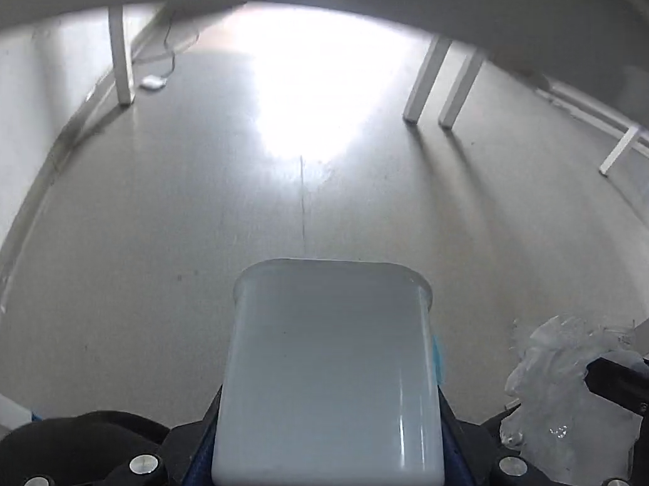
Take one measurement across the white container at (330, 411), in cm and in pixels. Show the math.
Physical span ~ 5.3 cm
Opposite edges: (223, 384), (437, 391)
Span in pixels = sqrt((437 - 223)**2 + (391 - 384)**2) = 214 px
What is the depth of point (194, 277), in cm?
78.0
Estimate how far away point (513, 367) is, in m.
0.820
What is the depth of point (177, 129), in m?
1.025
